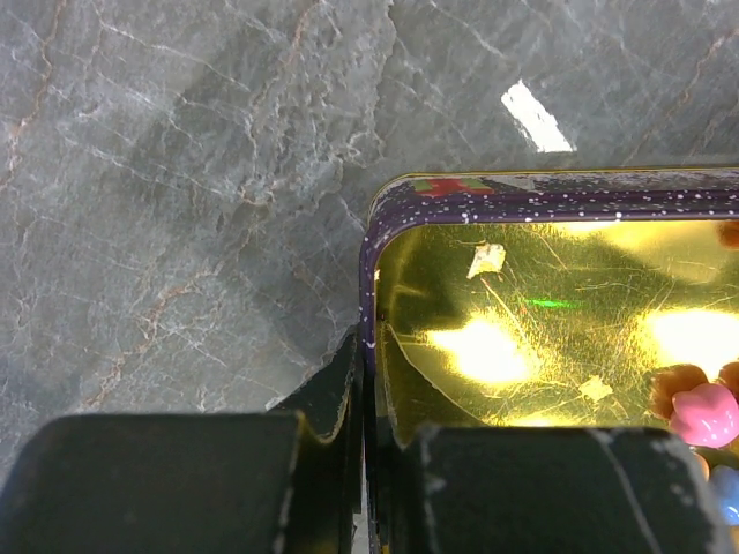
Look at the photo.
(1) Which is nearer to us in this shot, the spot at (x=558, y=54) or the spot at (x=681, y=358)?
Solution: The spot at (x=558, y=54)
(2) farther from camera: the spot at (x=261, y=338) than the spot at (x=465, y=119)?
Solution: Yes
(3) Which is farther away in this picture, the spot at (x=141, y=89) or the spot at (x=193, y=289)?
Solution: The spot at (x=193, y=289)
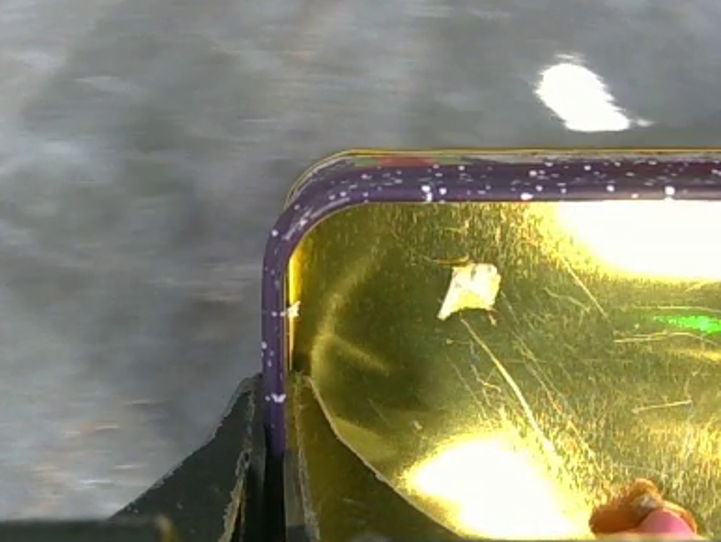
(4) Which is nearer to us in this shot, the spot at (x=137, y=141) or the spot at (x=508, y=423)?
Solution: The spot at (x=137, y=141)
